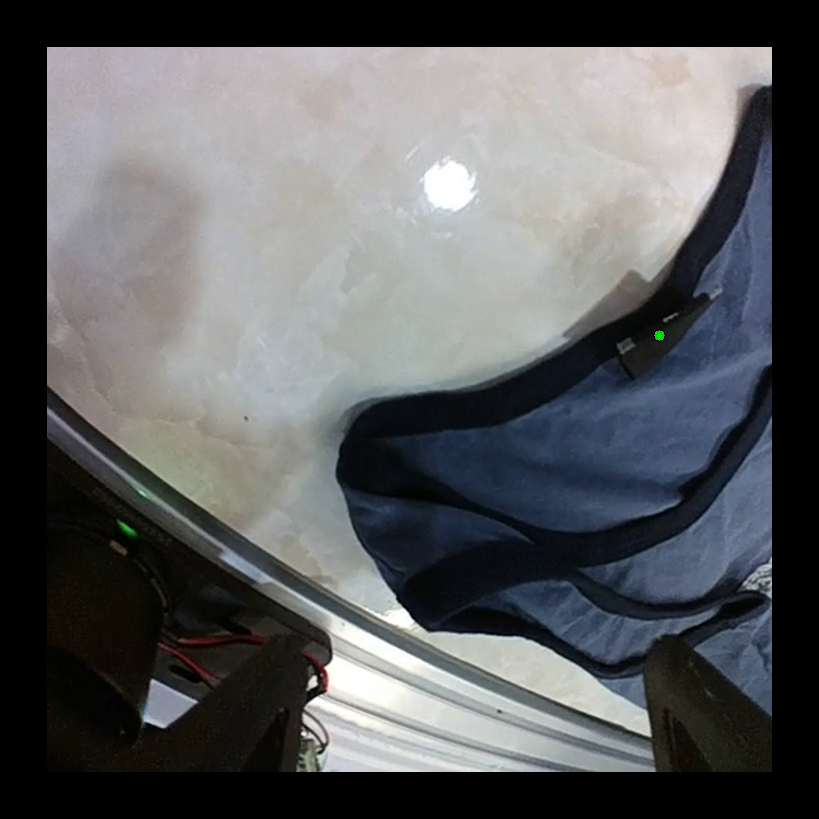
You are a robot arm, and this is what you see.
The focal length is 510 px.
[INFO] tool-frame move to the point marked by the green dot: right by 6.4 cm; up by 3.6 cm; forward by 10.3 cm
